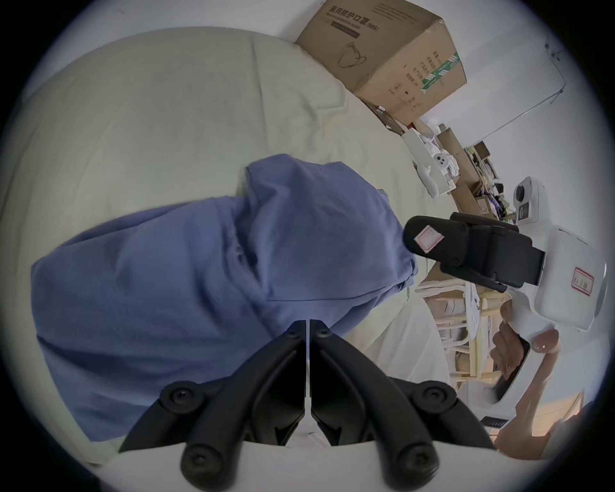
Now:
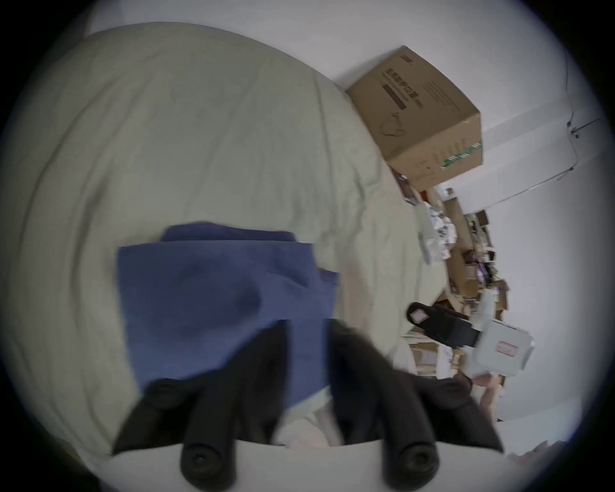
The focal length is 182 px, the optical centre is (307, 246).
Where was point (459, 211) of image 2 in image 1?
[456, 143]
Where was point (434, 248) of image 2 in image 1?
[436, 176]
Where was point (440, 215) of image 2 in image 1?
[434, 142]
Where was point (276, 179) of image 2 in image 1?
[173, 122]
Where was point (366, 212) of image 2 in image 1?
[324, 134]
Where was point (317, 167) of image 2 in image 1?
[238, 98]
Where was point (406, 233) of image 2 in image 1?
[394, 160]
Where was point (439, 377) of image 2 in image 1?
[471, 328]
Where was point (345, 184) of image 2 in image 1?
[284, 109]
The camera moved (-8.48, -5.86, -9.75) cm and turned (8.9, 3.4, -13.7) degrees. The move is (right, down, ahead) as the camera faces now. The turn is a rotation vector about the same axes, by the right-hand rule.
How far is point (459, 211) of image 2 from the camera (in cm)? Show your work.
Match in image 1: (456, 143)
Lens distortion: too large to triangulate
Depth ≈ 128.7 cm
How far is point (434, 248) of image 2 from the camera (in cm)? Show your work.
Match in image 1: (436, 176)
Lens distortion: too large to triangulate
Depth ≈ 65.8 cm
